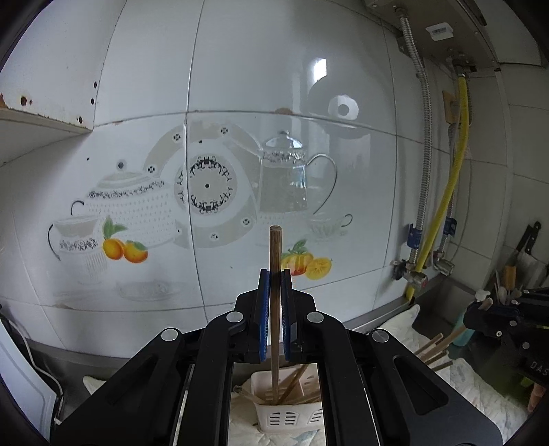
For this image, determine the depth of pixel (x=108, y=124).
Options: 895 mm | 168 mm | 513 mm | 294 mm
168 mm

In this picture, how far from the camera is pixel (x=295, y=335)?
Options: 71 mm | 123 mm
71 mm

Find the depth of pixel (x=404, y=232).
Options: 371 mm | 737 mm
371 mm

